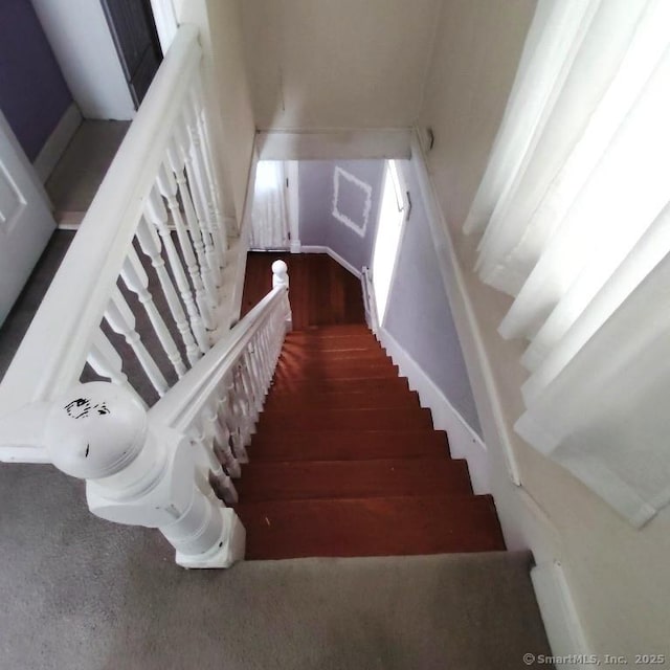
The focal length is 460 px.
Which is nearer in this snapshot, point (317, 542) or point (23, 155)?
point (317, 542)

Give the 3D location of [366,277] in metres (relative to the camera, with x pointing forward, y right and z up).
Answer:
(4.65, 0.32, 0.58)

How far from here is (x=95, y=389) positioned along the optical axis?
1.92ft

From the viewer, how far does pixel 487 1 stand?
4.86 feet

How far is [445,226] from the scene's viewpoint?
75.5 inches

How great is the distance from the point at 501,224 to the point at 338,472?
3.37 feet

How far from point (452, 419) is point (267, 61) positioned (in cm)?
186

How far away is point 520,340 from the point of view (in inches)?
50.1

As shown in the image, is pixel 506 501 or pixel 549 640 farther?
pixel 506 501

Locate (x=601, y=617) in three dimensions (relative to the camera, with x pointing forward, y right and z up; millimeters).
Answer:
(954, 552, -585)

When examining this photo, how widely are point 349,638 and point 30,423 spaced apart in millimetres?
872

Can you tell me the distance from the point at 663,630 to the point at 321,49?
2352mm

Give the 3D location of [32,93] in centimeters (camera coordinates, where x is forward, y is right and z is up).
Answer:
(246, -162, 129)

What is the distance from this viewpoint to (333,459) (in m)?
1.90

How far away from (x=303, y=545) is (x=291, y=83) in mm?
2072

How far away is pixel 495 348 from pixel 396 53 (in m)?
1.57

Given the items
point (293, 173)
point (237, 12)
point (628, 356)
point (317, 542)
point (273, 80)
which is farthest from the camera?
point (293, 173)

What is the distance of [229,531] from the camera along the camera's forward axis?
1.13 meters

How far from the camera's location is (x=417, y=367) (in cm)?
274

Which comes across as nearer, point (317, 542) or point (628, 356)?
point (628, 356)

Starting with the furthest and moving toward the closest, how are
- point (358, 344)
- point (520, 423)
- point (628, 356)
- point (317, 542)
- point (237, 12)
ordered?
point (358, 344) > point (237, 12) > point (317, 542) > point (520, 423) > point (628, 356)

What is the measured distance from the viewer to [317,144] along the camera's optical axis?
253cm

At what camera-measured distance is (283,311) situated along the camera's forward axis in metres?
3.30
